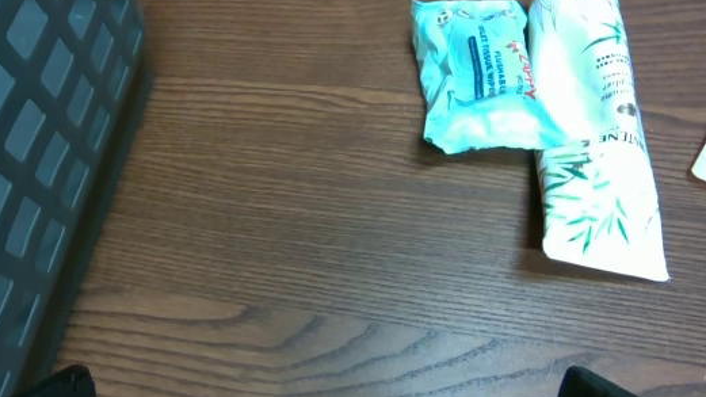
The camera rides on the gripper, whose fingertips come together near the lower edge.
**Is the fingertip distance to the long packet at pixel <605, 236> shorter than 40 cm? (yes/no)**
Yes

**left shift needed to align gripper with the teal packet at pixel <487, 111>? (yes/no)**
No

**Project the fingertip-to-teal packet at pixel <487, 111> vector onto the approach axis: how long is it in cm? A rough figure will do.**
19 cm

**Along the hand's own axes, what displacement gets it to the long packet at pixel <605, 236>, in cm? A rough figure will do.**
Right 15 cm, down 3 cm and forward 13 cm

